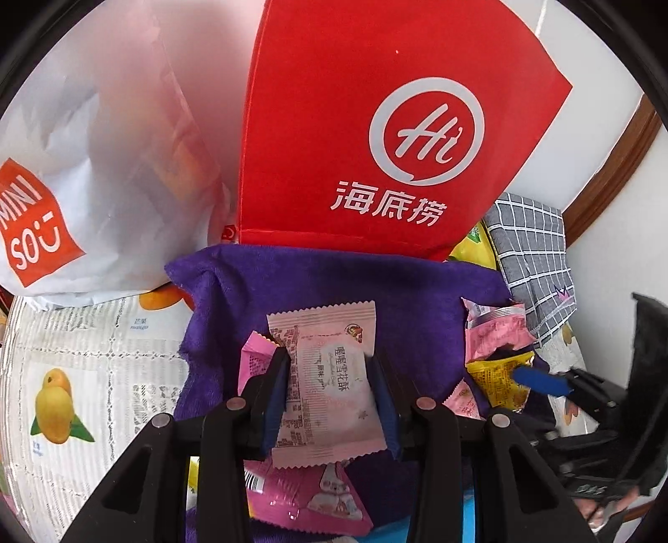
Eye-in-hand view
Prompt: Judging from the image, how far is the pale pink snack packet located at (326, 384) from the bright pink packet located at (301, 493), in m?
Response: About 0.053 m apart.

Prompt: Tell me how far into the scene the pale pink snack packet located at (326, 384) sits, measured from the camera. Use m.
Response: I'd estimate 0.103 m.

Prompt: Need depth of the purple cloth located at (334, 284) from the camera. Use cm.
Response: The depth is 22.3 cm.

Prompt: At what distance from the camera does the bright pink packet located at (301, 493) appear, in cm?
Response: Somewhere near 8.6 cm.

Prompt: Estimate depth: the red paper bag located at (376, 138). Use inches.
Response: 5.2 in or so.

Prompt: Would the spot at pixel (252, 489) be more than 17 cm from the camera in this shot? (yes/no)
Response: No.

